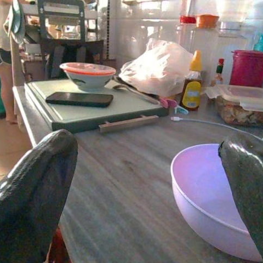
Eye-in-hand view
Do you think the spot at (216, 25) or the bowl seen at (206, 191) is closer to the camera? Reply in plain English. Measured from the camera, the closer of the spot at (216, 25) and the bowl seen at (206, 191) is the bowl seen at (206, 191).
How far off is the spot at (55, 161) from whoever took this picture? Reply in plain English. Relative to the camera, the spot at (55, 161) sits at a depth of 0.074 meters.
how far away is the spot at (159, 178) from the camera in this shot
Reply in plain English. From the lens, the spot at (159, 178) is about 0.305 meters away.
